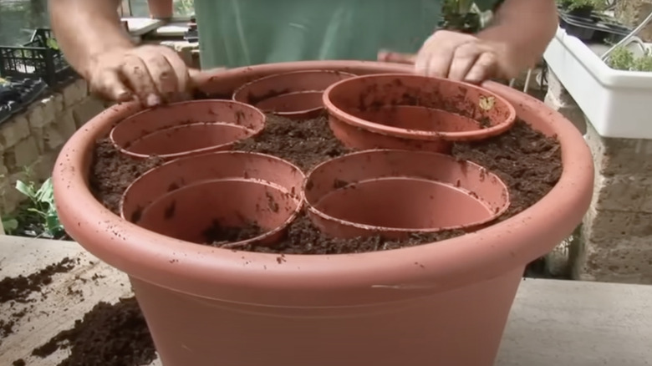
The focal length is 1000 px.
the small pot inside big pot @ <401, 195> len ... 158 mm.
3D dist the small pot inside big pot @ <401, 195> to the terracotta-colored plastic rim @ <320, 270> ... 187 mm.
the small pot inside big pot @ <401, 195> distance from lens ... 787 mm.
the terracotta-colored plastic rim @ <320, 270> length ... 333 mm.
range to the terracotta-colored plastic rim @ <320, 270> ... 617 mm.
